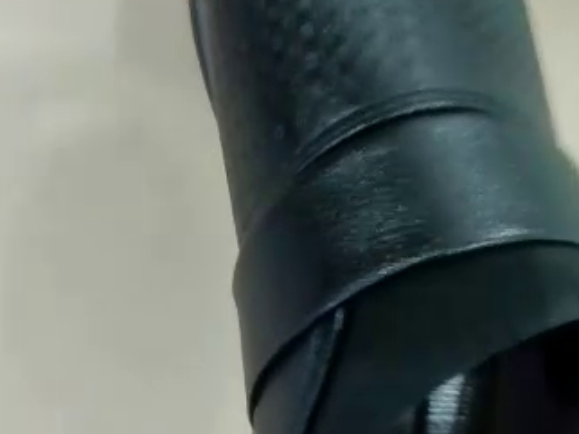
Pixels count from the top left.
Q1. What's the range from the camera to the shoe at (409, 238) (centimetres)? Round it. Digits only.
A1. 9

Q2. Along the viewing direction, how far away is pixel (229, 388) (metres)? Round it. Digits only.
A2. 0.30

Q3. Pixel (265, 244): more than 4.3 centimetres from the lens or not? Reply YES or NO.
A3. YES

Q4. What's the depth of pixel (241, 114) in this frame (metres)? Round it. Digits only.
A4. 0.12

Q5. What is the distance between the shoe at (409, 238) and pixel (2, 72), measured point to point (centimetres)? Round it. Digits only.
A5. 21

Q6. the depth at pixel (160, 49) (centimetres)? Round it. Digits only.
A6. 26

